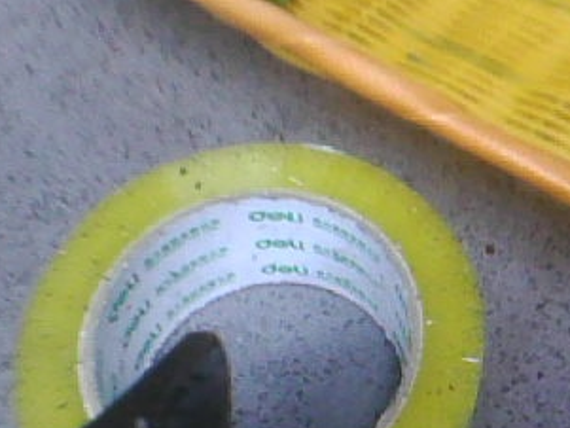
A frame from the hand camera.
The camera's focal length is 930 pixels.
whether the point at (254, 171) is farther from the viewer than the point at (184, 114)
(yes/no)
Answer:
No
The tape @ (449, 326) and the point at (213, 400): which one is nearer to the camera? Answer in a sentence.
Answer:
Depth-wise, of the tape @ (449, 326) and the point at (213, 400), the nearer is the point at (213, 400).
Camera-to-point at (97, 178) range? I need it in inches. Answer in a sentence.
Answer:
Measured from the camera, the point at (97, 178) is 12.4 inches away.
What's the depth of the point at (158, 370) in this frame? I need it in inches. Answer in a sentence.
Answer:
The image puts the point at (158, 370) at a depth of 3.9 inches.
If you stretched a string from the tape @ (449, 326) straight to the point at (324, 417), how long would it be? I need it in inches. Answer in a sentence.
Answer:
The 3D distance between the tape @ (449, 326) and the point at (324, 417) comes to 2.4 inches.
